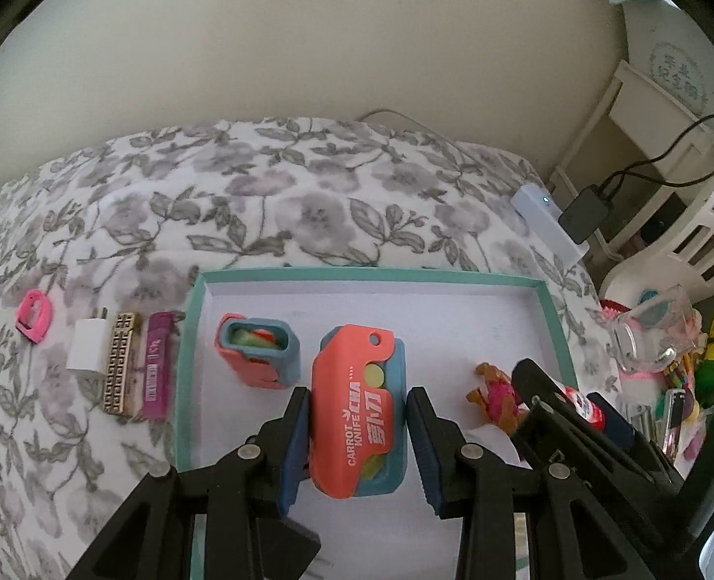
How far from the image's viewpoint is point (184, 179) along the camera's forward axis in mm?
282

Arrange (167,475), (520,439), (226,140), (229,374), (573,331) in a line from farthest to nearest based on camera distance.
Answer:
1. (226,140)
2. (573,331)
3. (229,374)
4. (520,439)
5. (167,475)

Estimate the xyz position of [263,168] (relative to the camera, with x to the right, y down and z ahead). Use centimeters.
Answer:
(-10.1, -13.5, 30.2)

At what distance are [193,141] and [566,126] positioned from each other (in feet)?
1.972

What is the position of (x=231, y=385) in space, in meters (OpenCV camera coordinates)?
(-0.086, 0.064, 0.186)

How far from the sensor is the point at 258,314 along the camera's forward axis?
21.5 cm

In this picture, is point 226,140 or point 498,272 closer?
point 498,272

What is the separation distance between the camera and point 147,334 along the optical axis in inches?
7.68

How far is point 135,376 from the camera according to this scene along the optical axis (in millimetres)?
176

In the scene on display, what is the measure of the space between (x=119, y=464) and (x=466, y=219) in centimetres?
39.3

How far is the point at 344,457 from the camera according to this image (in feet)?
0.321

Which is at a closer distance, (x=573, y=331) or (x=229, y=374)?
(x=229, y=374)

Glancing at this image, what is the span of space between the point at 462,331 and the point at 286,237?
0.170 metres

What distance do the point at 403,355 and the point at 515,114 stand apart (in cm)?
48.5

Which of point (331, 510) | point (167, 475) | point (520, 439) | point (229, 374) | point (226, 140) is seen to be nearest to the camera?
point (167, 475)

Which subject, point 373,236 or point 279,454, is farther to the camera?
point 373,236

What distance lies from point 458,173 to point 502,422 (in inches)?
12.17

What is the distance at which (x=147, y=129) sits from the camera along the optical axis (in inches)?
13.76

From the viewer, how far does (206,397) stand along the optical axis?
0.178 metres

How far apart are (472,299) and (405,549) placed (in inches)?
8.17

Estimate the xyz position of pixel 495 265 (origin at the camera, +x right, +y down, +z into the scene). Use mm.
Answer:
(140, -27, 282)

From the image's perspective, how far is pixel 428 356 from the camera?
0.714ft

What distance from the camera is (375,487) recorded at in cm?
9.9
